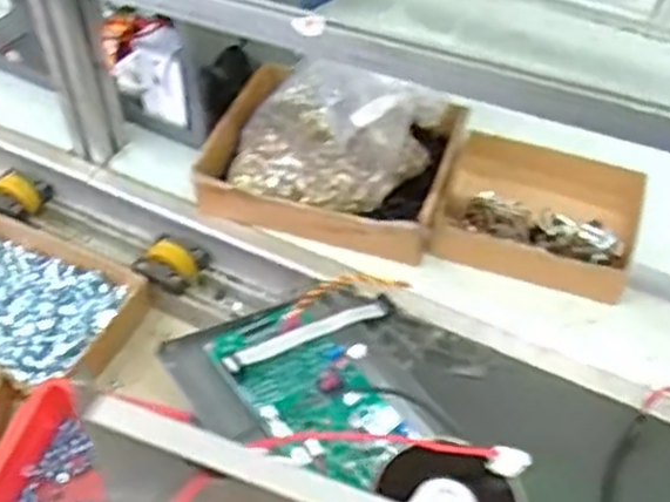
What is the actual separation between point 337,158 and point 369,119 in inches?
1.84

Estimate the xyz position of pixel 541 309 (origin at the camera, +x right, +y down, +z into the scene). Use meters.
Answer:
(0.180, 0.051, 0.741)

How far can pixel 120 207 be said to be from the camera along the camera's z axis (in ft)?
2.844

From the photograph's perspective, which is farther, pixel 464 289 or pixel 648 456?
pixel 464 289

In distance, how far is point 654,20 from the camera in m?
1.055

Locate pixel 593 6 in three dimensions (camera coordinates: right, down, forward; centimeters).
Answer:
(32.9, -31.2, 108.2)

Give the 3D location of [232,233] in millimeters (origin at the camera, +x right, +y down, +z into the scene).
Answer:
(-96, -16, 800)

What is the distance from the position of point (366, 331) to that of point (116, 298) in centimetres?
25.6

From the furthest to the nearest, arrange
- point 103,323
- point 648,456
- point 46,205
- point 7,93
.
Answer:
point 7,93
point 46,205
point 103,323
point 648,456

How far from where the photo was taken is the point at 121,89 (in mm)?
877

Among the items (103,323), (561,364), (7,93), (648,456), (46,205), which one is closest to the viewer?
(648,456)

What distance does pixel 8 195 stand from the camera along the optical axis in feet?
2.895

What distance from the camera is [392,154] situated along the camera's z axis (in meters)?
0.782

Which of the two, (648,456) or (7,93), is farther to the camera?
(7,93)

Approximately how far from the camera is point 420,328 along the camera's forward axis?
709 millimetres

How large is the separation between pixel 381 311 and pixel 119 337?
255mm

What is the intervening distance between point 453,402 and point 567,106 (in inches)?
10.72

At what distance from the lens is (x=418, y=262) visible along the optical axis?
2.497 ft

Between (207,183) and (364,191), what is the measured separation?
0.146m

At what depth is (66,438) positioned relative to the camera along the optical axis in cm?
73.0

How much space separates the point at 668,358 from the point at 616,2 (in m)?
0.555

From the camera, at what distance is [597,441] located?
64.5 cm

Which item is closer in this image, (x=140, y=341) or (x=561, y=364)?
(x=561, y=364)
